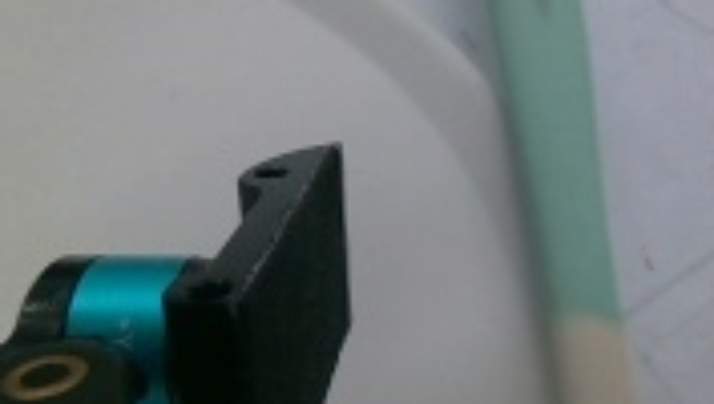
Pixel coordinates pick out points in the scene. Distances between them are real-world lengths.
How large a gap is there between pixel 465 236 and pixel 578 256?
0.74 inches

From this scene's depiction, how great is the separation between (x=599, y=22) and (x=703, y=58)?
23mm

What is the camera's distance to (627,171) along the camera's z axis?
0.160 metres

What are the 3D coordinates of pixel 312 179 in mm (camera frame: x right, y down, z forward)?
(-4, -2, 95)

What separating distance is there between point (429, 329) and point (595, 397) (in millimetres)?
27

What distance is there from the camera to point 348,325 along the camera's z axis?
130 mm

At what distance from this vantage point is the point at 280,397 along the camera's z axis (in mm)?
80

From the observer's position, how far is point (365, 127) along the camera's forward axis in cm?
15.1

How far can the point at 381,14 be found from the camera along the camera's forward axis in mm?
161

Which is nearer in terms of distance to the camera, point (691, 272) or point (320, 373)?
point (320, 373)

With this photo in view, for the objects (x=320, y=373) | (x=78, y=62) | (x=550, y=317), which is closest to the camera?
(x=320, y=373)

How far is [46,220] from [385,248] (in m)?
0.051

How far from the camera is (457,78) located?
154 mm

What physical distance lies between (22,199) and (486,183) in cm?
7.2

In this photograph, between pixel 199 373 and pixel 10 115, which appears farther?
pixel 10 115

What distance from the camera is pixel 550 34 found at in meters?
0.164

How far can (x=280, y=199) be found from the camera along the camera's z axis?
90 millimetres

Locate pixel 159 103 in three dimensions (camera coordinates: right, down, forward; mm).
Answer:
(-32, -17, 152)

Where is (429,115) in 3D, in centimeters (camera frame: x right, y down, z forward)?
(1.3, -1.5, 15.2)

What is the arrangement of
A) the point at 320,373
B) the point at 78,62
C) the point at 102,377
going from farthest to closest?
the point at 78,62 > the point at 320,373 > the point at 102,377

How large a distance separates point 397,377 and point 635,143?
6.8cm

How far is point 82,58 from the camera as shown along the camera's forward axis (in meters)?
0.156
